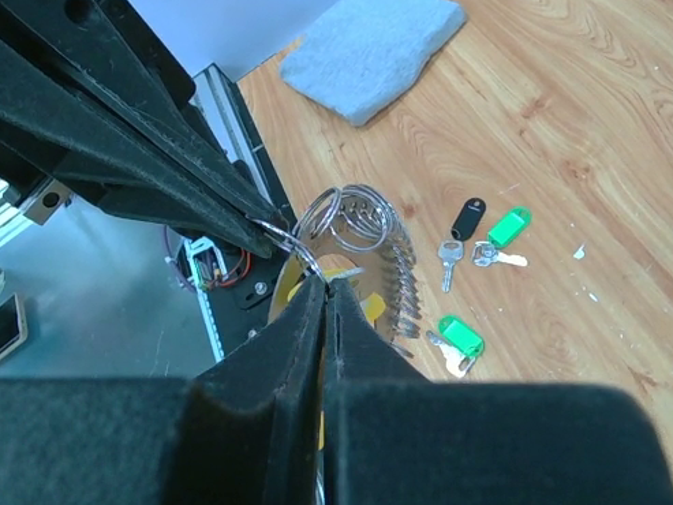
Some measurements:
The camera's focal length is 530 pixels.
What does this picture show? Dark gripper fingers are at a shiny metal ring above a wooden table with a folded blue cloth, a container with metal rings along it, and keys with green and black tags.
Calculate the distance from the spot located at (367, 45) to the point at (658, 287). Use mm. Around 424 millimeters
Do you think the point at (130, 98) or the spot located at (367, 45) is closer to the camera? The point at (130, 98)
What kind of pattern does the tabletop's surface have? Wood grain
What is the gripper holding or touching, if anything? The gripper's dark fingers are touching a thin, shiny metal ring.
